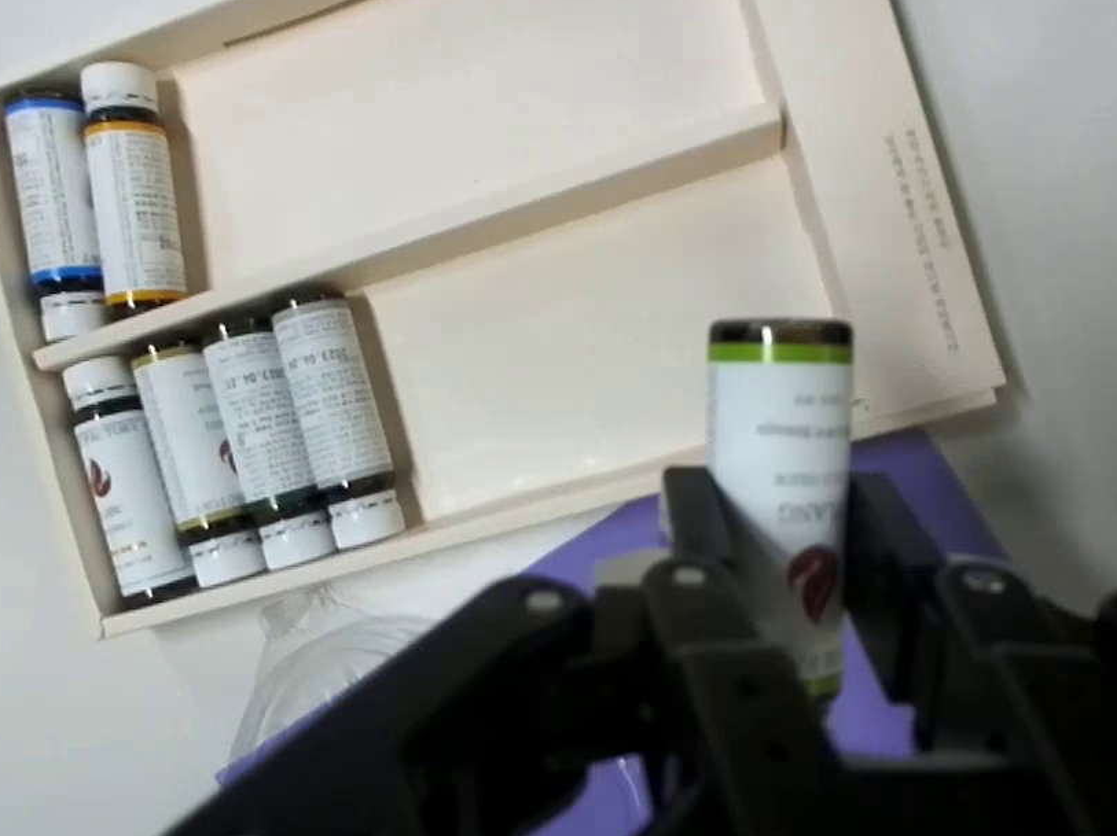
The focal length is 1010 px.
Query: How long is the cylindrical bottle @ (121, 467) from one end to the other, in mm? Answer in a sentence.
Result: A ruler laid along the cylindrical bottle @ (121, 467) would read about 79 millimetres.
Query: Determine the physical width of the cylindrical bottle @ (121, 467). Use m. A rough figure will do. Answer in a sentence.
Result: To fit around the cylindrical bottle @ (121, 467), the fingers should spread 0.02 metres.
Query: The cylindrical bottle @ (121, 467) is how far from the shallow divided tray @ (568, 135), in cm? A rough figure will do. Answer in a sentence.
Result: The vector from the shallow divided tray @ (568, 135) to the cylindrical bottle @ (121, 467) has a length of 17 centimetres.
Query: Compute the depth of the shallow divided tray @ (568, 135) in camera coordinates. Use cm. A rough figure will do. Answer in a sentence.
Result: Along the camera's viewing axis, the shallow divided tray @ (568, 135) is 32 centimetres out.
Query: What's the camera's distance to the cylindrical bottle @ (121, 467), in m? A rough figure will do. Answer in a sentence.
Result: The z-distance from the camera to the cylindrical bottle @ (121, 467) is 0.31 metres.
